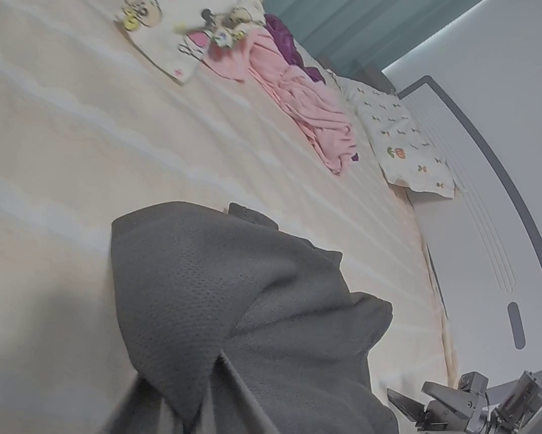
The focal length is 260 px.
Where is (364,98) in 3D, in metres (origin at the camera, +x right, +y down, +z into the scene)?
(0.453, -0.530, 1.177)

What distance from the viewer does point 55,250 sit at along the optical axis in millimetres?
90

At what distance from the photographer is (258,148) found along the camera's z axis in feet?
0.936

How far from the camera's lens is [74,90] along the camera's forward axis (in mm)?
126

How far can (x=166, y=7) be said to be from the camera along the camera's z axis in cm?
19.9

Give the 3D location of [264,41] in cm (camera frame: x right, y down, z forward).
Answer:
(0.5, -27.2, 37.3)

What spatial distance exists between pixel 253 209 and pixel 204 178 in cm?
5.3

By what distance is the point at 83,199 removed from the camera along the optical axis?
11.0 centimetres

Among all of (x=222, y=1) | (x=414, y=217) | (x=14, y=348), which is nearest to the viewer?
(x=14, y=348)

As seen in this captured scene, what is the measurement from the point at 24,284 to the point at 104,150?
0.090 m

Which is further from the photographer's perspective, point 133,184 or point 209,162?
point 209,162

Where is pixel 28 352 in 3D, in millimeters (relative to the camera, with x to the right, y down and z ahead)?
(-89, 56, 66)

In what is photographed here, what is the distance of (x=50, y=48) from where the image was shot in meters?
0.119

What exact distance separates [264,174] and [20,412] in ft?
0.850

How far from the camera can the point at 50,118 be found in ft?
0.351

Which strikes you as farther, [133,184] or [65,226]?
[133,184]

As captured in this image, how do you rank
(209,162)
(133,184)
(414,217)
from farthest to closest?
1. (414,217)
2. (209,162)
3. (133,184)

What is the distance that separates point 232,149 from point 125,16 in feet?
0.561

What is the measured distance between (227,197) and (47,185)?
13.2 cm

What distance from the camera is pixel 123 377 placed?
3.82 inches

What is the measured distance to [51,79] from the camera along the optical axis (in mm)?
114

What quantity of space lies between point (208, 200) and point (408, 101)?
5.093 ft
